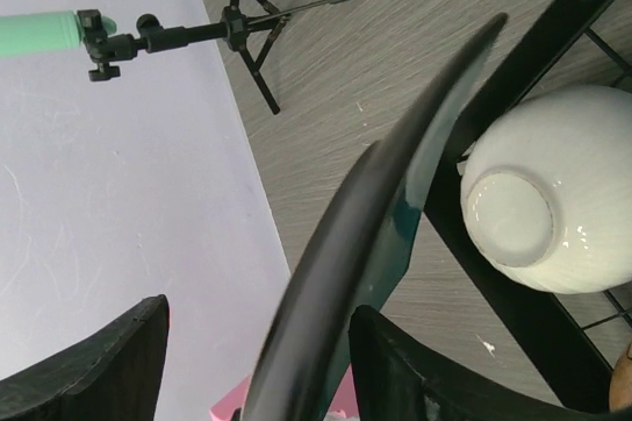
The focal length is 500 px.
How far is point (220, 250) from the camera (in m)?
0.756
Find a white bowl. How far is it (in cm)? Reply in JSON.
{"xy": [580, 180], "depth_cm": 23.5}
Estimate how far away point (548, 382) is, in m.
0.300
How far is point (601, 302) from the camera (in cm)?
33.0
